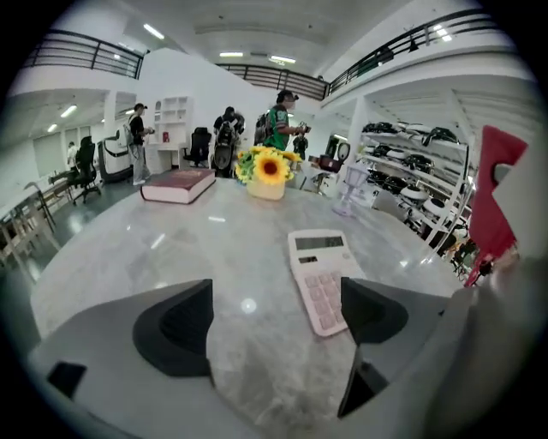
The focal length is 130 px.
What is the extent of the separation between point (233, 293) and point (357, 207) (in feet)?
2.121

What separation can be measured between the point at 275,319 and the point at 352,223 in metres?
0.390

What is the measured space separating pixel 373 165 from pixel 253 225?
287.1 cm

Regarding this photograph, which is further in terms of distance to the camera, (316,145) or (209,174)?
(316,145)

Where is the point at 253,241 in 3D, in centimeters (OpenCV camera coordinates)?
(-4.3, 4.3, 24.1)

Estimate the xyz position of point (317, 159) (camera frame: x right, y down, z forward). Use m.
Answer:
(0.634, -0.924, 1.896)

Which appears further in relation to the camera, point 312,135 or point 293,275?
point 312,135

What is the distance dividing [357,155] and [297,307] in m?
3.010

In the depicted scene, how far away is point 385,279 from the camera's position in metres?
0.208

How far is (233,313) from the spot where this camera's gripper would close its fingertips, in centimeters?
8.2

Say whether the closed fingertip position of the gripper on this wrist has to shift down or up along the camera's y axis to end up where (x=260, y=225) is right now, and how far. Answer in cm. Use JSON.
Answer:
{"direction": "up", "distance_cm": 3.7}

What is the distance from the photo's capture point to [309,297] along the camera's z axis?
143mm

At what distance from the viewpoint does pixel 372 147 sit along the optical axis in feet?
6.075

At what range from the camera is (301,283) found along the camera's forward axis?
15.8 centimetres

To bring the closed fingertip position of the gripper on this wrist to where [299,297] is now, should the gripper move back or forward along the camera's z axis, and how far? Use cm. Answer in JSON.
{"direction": "forward", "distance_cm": 4.9}

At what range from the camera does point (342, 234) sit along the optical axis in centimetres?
23.5

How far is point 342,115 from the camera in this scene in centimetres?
359.7

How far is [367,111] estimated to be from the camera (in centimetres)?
191.5

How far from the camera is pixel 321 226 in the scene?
340mm

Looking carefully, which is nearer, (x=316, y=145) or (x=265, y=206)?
(x=265, y=206)

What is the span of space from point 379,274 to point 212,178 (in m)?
0.579

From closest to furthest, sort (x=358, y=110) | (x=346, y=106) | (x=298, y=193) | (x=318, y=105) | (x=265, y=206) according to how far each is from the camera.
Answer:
(x=265, y=206)
(x=298, y=193)
(x=358, y=110)
(x=346, y=106)
(x=318, y=105)

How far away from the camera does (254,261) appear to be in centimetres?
20.1

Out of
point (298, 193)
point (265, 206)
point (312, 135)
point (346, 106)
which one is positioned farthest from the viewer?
point (312, 135)

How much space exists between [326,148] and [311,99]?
212.8cm

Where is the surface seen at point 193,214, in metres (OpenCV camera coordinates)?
(-0.194, -0.009, 0.271)

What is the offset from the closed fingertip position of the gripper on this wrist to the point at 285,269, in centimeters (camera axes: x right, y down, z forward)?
(0.6, 2.8, 8.8)
